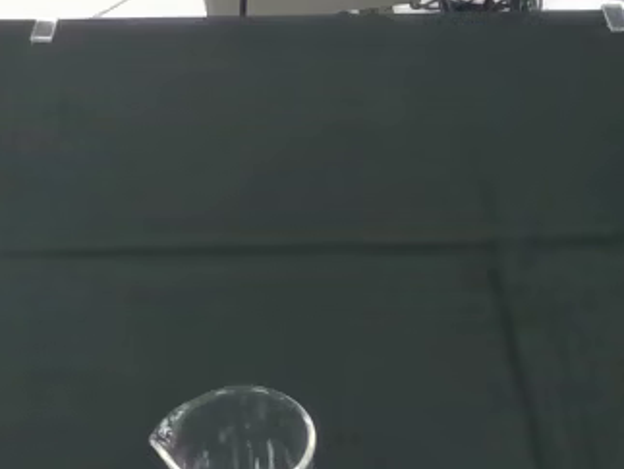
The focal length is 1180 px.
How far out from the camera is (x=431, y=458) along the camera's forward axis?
25.17 inches

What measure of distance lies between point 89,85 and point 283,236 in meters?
0.256

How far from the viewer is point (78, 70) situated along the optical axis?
0.987 metres

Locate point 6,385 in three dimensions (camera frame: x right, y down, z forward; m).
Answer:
(-0.177, 0.088, 0.693)

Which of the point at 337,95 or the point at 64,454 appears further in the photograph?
the point at 337,95

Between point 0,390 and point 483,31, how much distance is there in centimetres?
54.7

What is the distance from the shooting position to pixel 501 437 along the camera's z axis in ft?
2.136

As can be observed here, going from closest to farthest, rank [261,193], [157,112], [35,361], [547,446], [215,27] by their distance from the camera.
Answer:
[547,446], [35,361], [261,193], [157,112], [215,27]

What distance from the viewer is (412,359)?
70.3 cm

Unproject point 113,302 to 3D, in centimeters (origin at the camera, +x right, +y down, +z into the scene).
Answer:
(-12.5, 4.3, 75.2)

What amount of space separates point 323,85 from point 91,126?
0.186 metres

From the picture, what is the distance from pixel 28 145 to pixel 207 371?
0.948 ft

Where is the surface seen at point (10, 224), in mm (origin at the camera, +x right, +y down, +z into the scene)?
(-204, -6, 819)

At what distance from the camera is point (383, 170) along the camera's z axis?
0.866m

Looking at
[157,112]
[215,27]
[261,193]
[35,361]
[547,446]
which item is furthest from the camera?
[215,27]

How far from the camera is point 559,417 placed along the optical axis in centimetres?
66.2

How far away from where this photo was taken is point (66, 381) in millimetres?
695

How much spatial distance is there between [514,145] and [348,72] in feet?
0.550

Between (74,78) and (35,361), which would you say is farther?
(74,78)

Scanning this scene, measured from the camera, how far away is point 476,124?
3.001 ft

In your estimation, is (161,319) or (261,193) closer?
(161,319)

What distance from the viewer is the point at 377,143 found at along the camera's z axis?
894 millimetres

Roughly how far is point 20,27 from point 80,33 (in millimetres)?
53
